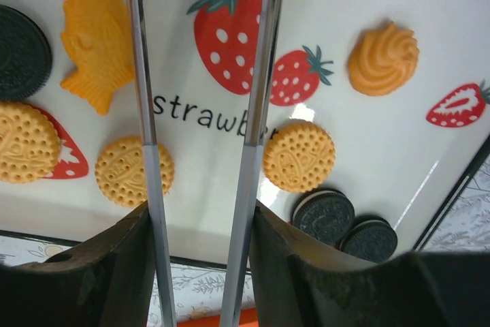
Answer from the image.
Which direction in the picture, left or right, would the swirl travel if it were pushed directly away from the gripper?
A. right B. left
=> A.
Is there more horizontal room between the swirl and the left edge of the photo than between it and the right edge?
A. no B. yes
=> B.
